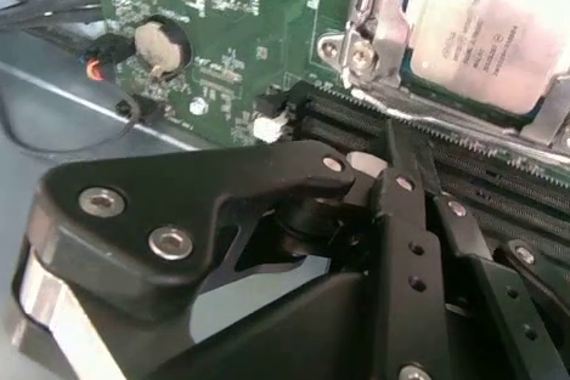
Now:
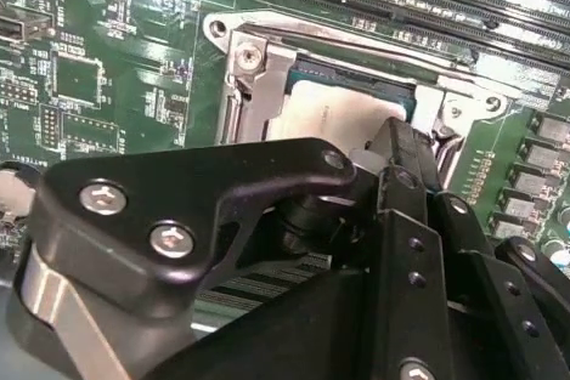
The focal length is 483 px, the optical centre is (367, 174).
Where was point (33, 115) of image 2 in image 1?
out of view
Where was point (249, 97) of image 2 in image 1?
out of view
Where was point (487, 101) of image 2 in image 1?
out of view
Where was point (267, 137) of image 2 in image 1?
[409, 5]
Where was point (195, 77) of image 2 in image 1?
out of view
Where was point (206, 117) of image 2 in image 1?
out of view
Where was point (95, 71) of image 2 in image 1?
out of view
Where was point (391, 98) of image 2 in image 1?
out of view
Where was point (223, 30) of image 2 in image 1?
out of view
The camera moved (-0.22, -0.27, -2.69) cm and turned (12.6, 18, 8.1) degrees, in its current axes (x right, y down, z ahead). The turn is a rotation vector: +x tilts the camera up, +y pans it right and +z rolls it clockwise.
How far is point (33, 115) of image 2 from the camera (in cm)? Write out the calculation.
Match in image 1: out of view, so can't triangulate
Depth by eye ≈ 17.3 cm
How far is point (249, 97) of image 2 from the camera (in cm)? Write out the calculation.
Match in image 1: out of view, so can't triangulate
Depth by eye ≈ 16.4 cm
